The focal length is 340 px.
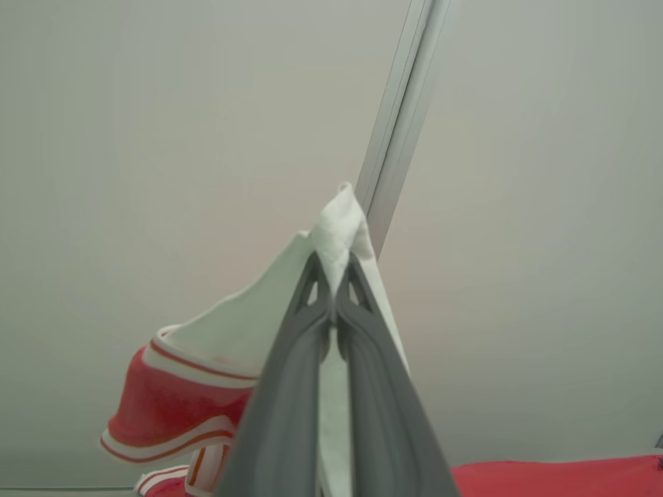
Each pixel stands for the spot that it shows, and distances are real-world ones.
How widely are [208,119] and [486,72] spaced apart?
38.7 centimetres

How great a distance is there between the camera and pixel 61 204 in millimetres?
386

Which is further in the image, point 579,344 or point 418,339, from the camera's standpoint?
point 579,344

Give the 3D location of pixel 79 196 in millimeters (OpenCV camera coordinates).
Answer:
(-288, -60, 389)

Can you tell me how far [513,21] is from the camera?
18.00 inches

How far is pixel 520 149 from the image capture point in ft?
1.695

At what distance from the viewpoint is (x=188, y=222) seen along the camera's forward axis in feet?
1.402

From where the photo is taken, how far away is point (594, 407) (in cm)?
74.3

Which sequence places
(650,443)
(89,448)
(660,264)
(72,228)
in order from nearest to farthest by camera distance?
(72,228) < (89,448) < (660,264) < (650,443)

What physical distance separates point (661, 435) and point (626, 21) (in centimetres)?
102.8

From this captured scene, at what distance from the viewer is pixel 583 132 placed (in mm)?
535

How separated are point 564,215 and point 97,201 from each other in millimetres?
699

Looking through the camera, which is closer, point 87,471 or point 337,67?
point 337,67

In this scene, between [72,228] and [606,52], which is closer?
[72,228]

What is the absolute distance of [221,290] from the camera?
0.463 m

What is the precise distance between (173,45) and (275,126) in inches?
5.46

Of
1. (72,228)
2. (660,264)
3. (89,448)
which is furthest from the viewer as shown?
(660,264)

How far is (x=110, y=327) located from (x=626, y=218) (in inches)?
34.23

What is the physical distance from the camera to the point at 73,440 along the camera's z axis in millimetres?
466

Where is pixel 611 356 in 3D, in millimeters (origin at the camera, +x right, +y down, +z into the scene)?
(608, 236, 710)

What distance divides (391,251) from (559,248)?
1.063 feet

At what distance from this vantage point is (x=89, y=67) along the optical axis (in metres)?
0.357

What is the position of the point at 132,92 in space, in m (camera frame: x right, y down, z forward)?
(-0.221, -0.174, 0.374)
